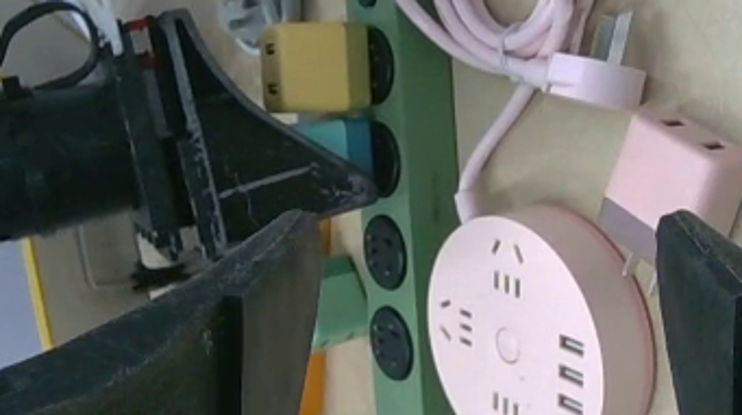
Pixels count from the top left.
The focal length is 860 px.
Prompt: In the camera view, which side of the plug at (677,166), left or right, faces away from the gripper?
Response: right

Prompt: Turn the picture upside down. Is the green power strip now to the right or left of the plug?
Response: right

